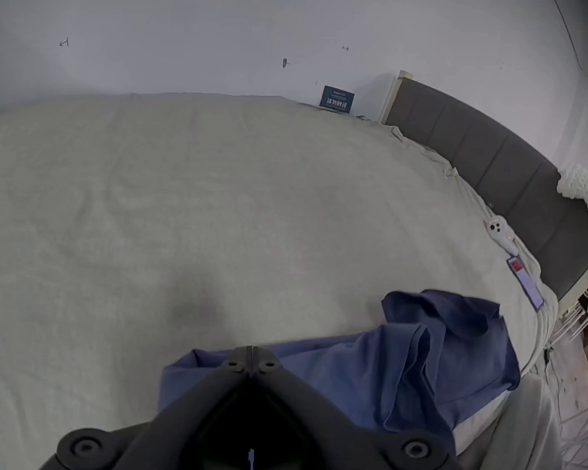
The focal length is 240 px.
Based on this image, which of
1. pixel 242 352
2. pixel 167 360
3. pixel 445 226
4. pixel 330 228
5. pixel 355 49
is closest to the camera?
pixel 242 352

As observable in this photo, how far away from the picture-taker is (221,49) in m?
0.784

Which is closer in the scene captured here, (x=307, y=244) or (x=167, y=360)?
(x=167, y=360)

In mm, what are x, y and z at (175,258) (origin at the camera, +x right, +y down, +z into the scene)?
(-122, 24, 229)

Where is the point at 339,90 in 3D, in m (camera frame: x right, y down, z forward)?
(0.257, -0.727, 1.083)

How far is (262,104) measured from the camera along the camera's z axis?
2.584ft

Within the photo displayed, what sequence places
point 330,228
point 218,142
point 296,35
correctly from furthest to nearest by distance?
point 296,35
point 218,142
point 330,228

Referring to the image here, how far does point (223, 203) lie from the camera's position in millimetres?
314

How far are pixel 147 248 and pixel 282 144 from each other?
393 millimetres

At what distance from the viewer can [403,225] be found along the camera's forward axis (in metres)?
0.424

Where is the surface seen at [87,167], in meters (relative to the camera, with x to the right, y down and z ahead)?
(-0.325, -0.115, 0.281)

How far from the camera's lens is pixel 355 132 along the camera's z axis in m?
0.800

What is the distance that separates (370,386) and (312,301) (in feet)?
0.347

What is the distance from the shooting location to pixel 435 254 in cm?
39.6

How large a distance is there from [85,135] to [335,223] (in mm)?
535

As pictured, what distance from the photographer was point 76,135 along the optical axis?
0.346 metres

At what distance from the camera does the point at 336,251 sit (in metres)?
0.317

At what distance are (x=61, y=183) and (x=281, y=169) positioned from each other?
37.4 centimetres

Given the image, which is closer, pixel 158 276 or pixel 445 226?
pixel 158 276

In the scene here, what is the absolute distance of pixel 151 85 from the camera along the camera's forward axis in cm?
77.1

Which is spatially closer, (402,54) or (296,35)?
(296,35)

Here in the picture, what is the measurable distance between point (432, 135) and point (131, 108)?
1.122m

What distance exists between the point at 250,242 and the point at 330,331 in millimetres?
135
